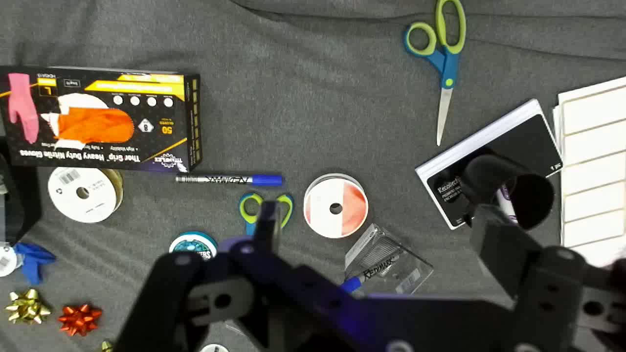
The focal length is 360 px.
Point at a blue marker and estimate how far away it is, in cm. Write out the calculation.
Pixel: (257, 180)
Opposite edges: (175, 180), (282, 180)
Size in pixels = 282 − 175 = 107 px
Actual size ≈ 16.7 cm
Distance from the camera = focal length × actual size ÷ size in pixels = 360 × 16.7 ÷ 107 = 56.2 cm
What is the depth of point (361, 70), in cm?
51.4
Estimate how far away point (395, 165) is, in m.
0.56
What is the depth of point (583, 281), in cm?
9.9
